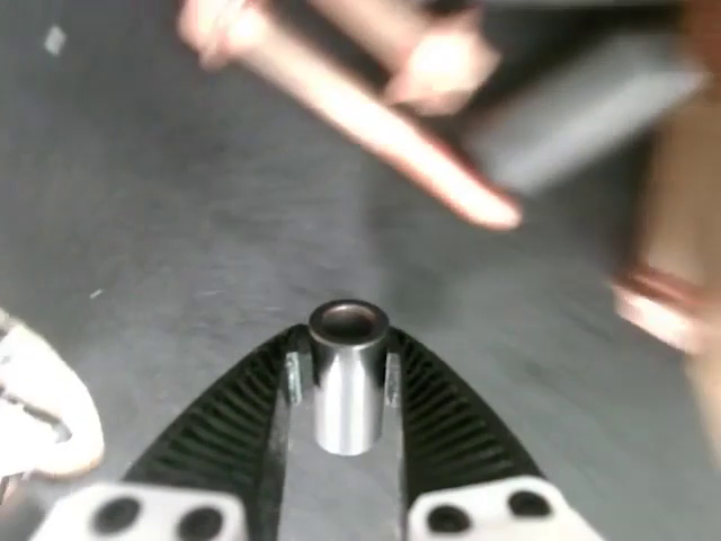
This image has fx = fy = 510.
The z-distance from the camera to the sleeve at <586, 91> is 104 mm.
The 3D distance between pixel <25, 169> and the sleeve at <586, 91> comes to 153 mm.
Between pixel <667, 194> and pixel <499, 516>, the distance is 81 mm.
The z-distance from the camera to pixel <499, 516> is 76 mm.
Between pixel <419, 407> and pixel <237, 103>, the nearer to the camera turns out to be pixel <419, 407>.
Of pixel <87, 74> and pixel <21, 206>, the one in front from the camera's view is pixel <87, 74>.
